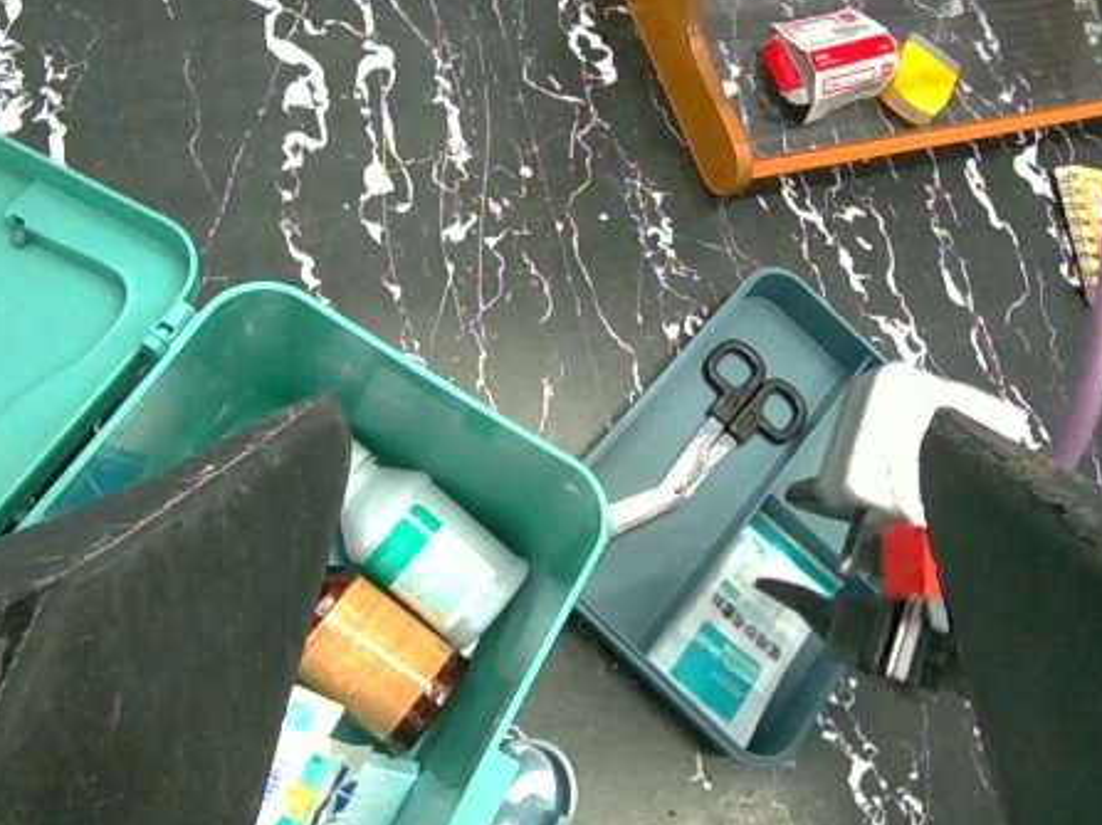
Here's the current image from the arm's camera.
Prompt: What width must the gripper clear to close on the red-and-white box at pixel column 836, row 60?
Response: 0.059 metres

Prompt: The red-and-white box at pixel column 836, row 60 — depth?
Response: 0.591 metres

